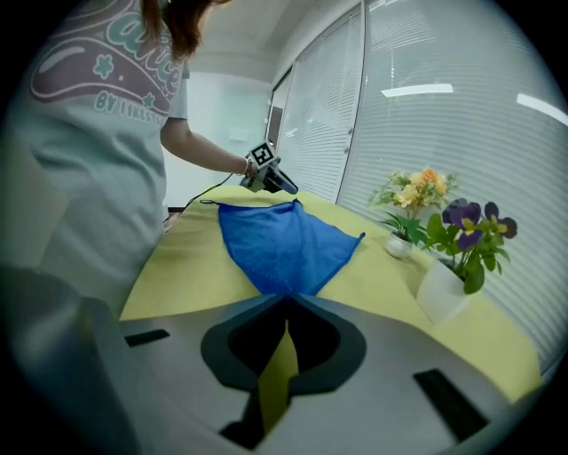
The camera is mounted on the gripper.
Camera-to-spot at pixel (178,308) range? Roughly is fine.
About 8 cm
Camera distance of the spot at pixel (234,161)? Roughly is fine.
About 36 cm
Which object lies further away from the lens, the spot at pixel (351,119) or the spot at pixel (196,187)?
The spot at pixel (196,187)
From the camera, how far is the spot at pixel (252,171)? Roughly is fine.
About 38 cm
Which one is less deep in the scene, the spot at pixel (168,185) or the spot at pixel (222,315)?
The spot at pixel (222,315)
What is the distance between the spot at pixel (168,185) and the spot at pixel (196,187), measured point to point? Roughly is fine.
About 51 cm
